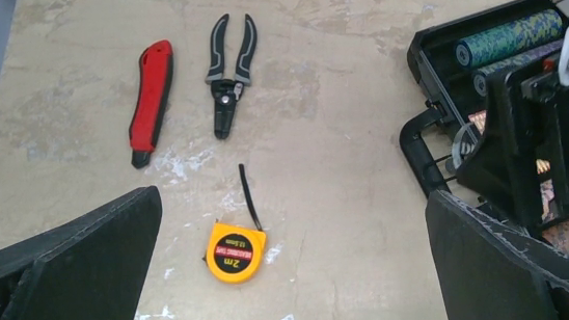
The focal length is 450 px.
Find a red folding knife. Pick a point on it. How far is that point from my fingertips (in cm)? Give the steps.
Where the fingertips would meet: at (292, 197), depth ~ 14.8 cm
Red folding knife: at (152, 102), depth ~ 52.4 cm
Ahead = object depth - fingertip depth = 52.4 - 14.8 = 37.6 cm
Right of the fingertips ~ -18.4 cm
Down from the fingertips ~ -4.9 cm
Total distance = sqrt(ahead**2 + right**2 + down**2) = sqrt(37.6**2 + (-18.4)**2 + (-4.9)**2) = 42.1 cm
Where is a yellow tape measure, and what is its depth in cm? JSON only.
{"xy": [236, 251], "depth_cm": 45.8}
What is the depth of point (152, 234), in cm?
14.0
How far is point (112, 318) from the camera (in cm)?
11.1
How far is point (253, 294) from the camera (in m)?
0.462
